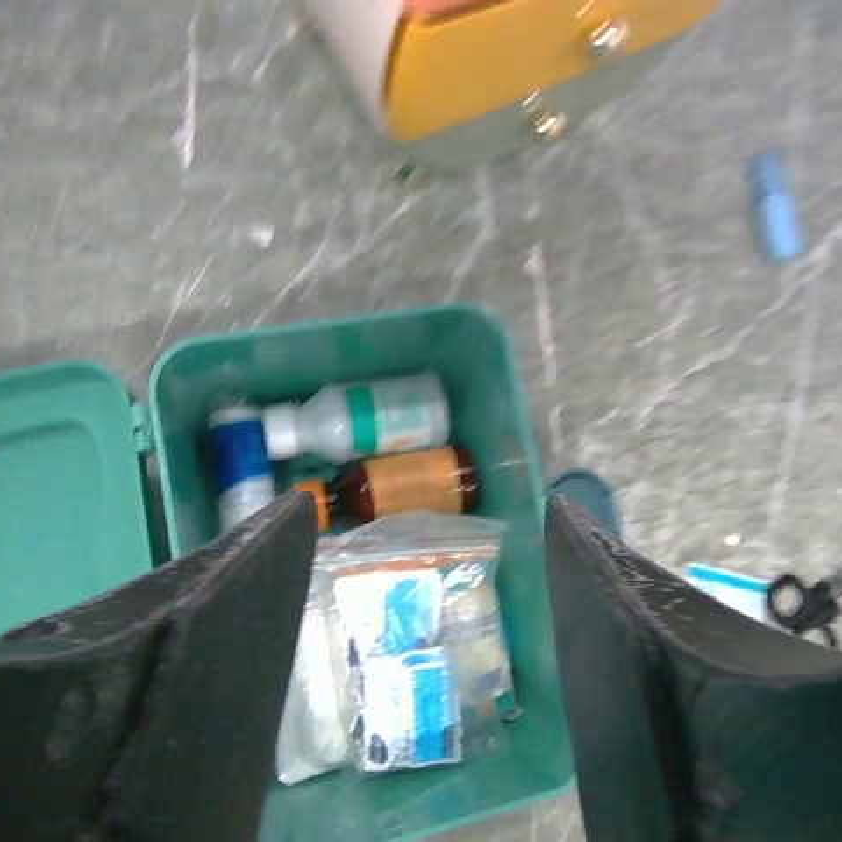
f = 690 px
1. Could you tell me the width of the white bottle at column 349, row 421? (in centimetres) A rough figure will do. Spell it out.
four centimetres
2. How long is the white bottle at column 349, row 421 at its longest point? (in centimetres) A rough figure will do. Spell it out.
ten centimetres
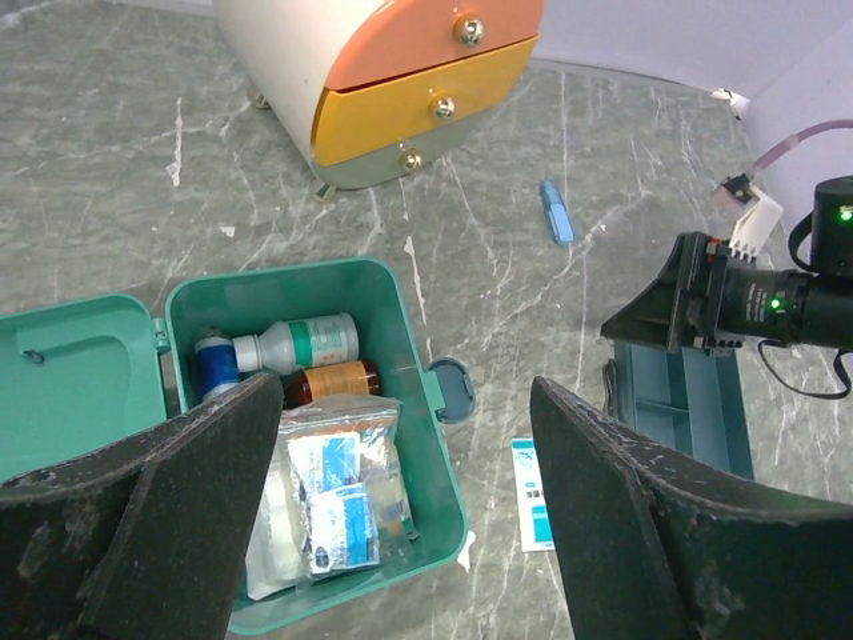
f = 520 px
3. Could you tell me the width of the small white bottle at column 295, row 346? (in centimetres) A rough figure will do. Spell it out.
four centimetres
4. How long is the small white bottle at column 295, row 346 at its longest point? (in centimetres) A rough figure will do. Spell it out.
ten centimetres
